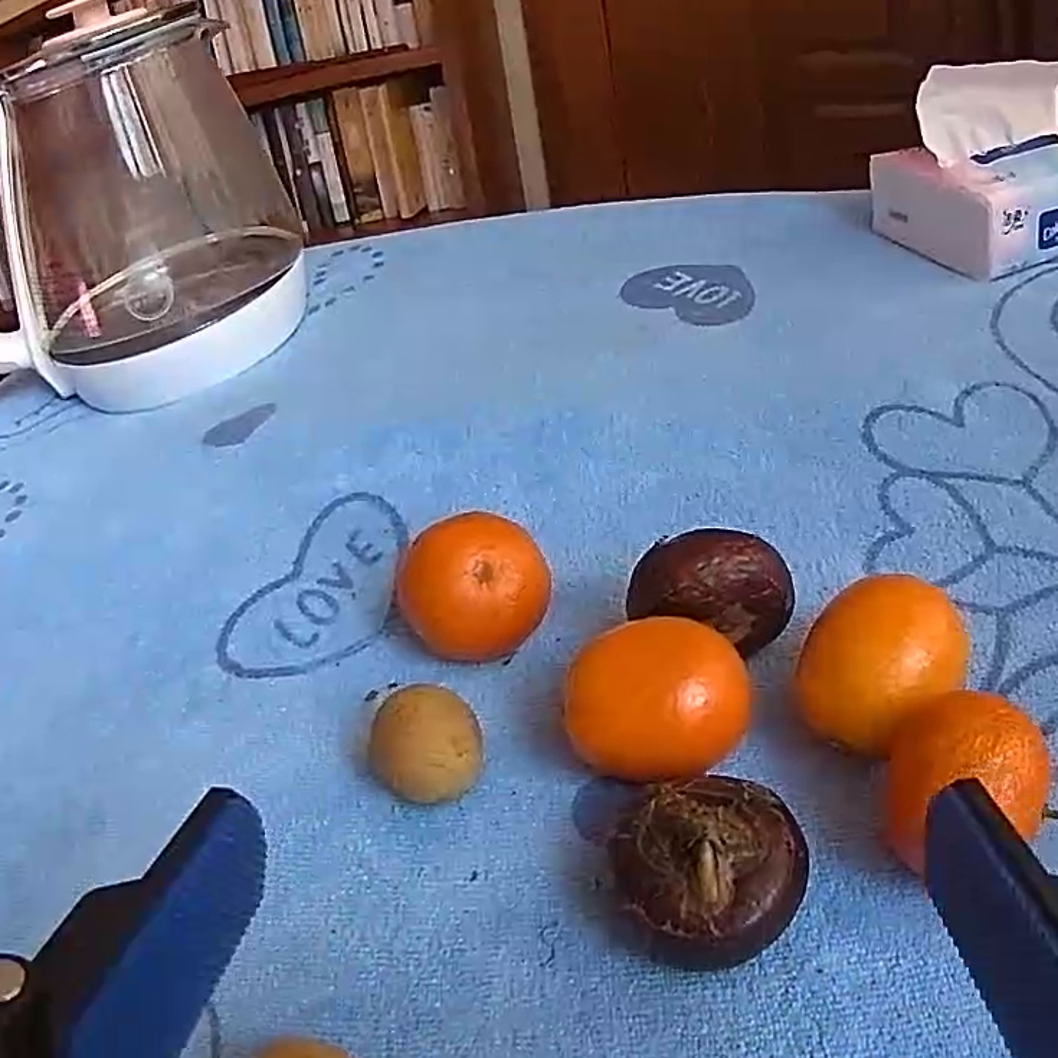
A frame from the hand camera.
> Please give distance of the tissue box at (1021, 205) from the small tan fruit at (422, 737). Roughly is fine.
377 mm.
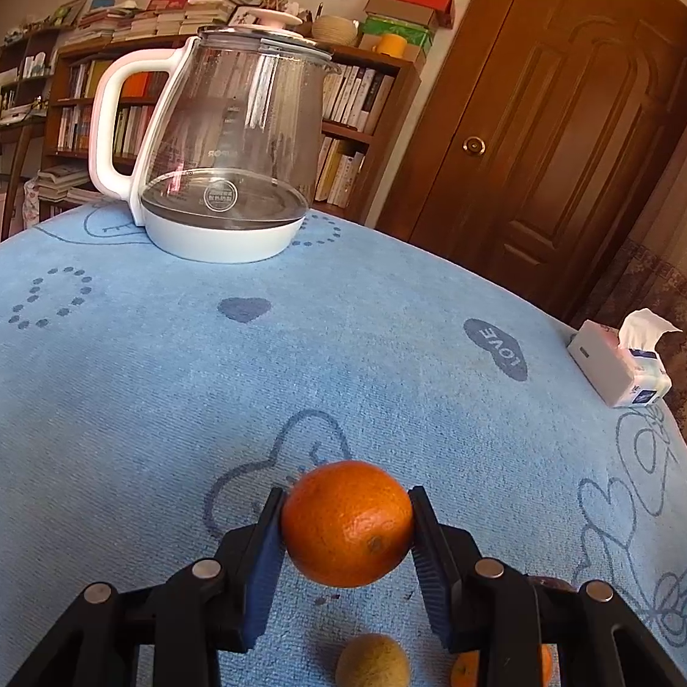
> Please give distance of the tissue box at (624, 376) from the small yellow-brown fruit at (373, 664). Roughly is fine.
356 mm.
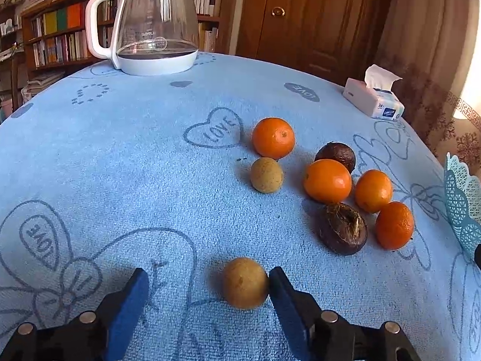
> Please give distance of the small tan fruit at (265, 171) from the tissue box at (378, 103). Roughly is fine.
362 mm.
